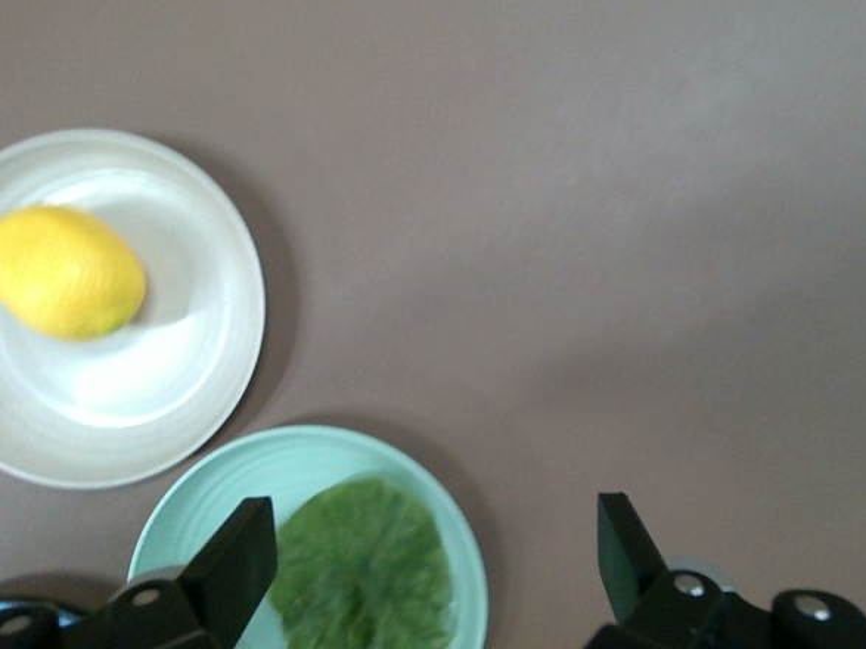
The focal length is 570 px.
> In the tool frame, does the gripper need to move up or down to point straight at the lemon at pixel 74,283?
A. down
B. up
B
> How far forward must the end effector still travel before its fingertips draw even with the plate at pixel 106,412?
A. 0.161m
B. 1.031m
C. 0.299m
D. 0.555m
A
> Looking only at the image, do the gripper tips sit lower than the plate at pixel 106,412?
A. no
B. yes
B
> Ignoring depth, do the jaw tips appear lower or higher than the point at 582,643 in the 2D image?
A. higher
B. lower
A
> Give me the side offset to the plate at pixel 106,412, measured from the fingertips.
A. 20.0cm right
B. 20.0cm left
B
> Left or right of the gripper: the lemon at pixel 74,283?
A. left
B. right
A
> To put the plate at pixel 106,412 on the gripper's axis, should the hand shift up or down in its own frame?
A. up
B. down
B
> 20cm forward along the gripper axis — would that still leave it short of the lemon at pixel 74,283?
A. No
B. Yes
A
